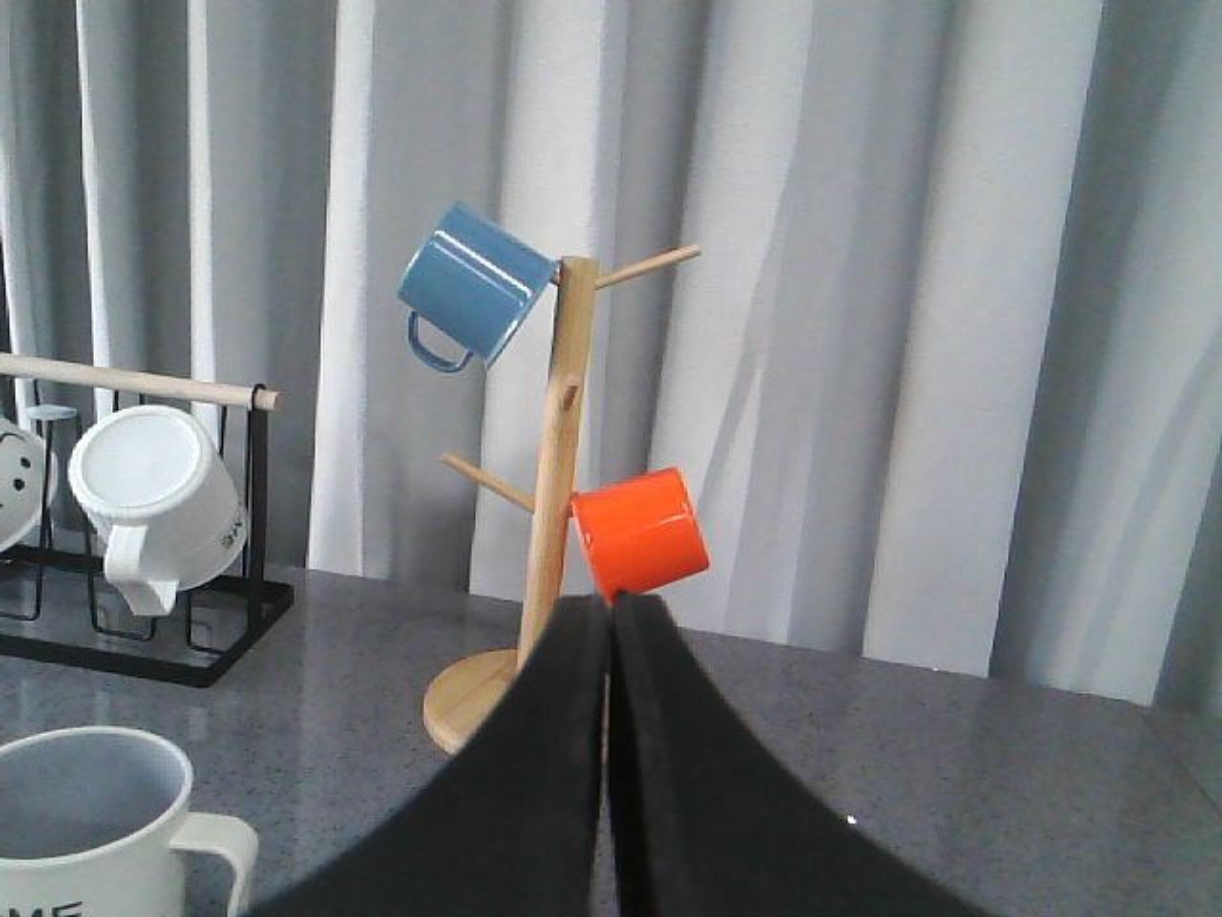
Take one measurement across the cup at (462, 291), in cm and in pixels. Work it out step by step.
Actual size ≈ 6.6 cm
Endpoints: (415, 258), (516, 330)
Size in the image = sqrt((516 - 415)^2 + (330 - 258)^2) = 124 px
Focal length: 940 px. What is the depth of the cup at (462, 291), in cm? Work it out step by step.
Distance from the camera = focal length * actual size / size in the image = 940 * 6.6 / 124 = 50.0 cm
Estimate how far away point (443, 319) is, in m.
0.519
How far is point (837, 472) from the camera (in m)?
0.711
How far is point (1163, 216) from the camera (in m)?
0.622
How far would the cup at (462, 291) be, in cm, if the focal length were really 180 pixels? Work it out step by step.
Distance from the camera = focal length * actual size / size in the image = 180 * 6.6 / 124 = 9.6 cm
